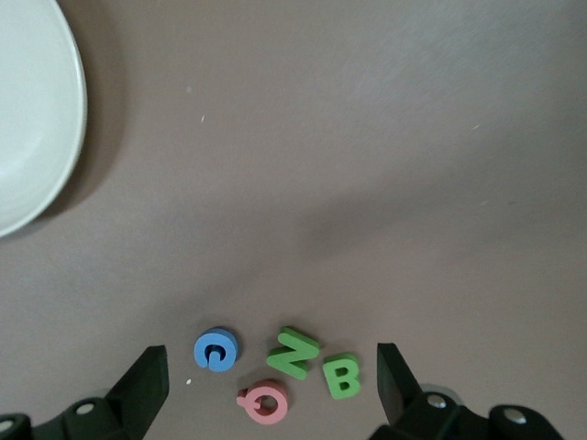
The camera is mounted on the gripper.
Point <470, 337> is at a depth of 26 cm.
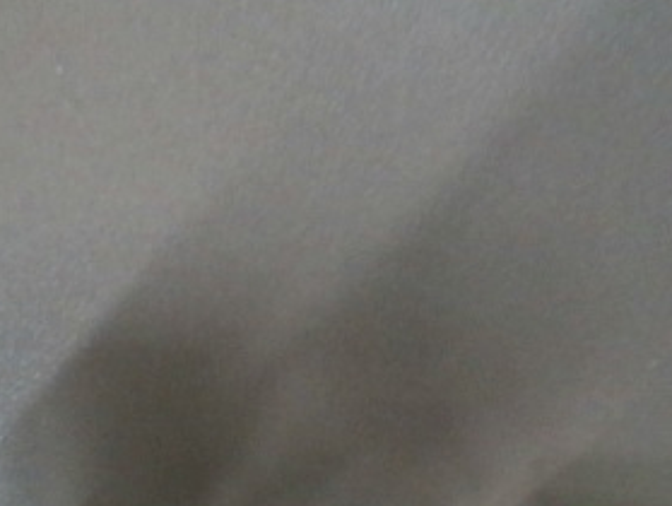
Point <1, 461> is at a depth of 16 cm.
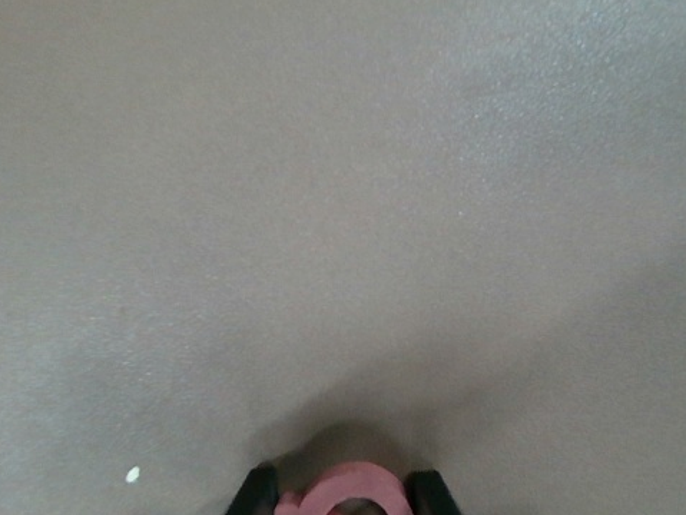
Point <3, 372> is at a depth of 16 cm.
